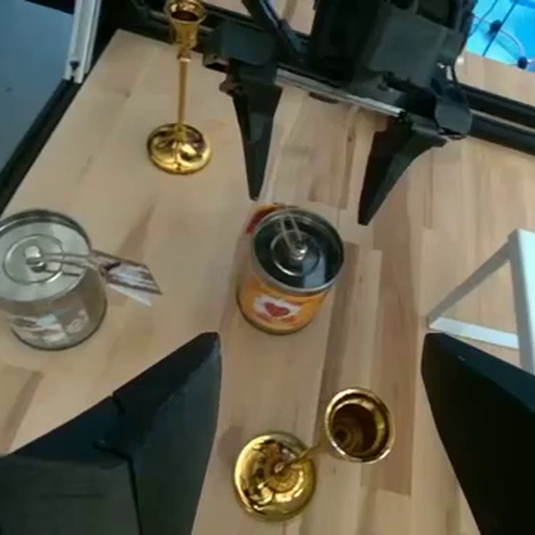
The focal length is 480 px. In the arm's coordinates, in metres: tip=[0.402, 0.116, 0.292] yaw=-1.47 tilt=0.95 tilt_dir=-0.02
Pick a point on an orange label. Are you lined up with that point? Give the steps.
Orange label: pixel (278, 311)
Going straight down, the gripper lands at: (231, 507)
Offset right in the picture ~ 0.024 m
Offset up in the picture ~ 0.139 m
Picture right, in the arm's axes = (cos(yaw), sin(yaw)) = (cos(-1.47), sin(-1.47)) = (0.101, -0.995)
Picture up, in the arm's axes = (-sin(yaw), cos(yaw)) = (0.995, 0.101)
Move = offset right * picture right + offset up * picture up = 0.024 * (0.101, -0.995) + 0.139 * (0.995, 0.101) = (0.141, -0.010) m
New position = tip + move = (0.402, 0.116) + (0.141, -0.010) = (0.543, 0.106) m
Length of the move = sqrt(0.141**2 + (-0.010)**2) = 0.141 m
Lined up (within 0.02 m)? 0.141 >= 0.02, so no
